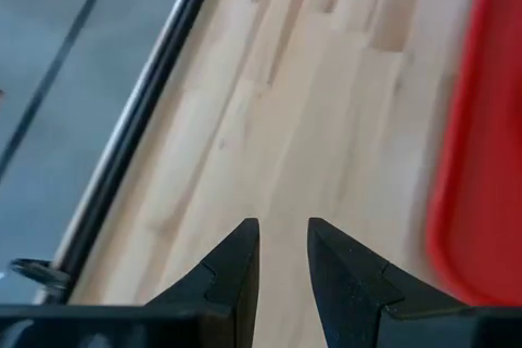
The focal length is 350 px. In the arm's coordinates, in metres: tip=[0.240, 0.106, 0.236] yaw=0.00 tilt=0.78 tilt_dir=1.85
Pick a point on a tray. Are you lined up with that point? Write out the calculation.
Tray: pixel (514, 216)
Spot straight below the gripper: (337, 290)
Offset right in the picture: about 0.164 m
Offset up in the picture: about 0.059 m
Picture right, in the arm's axes = (cos(yaw), sin(yaw)) = (cos(0.00), sin(0.00)) = (1.000, 0.000)
Picture up, in the arm's axes = (-sin(yaw), cos(yaw)) = (0.000, 1.000)
Move = offset right * picture right + offset up * picture up = 0.164 * (1.000, 0.000) + 0.059 * (0.000, 1.000) = (0.164, 0.059) m
Goal = tip + move = (0.240, 0.106) + (0.164, 0.059) = (0.404, 0.165) m
Distance to move = sqrt(0.164^2 + 0.059^2) = 0.174 m
Lined up (within 0.02 m)? 0.174 >= 0.02, so no
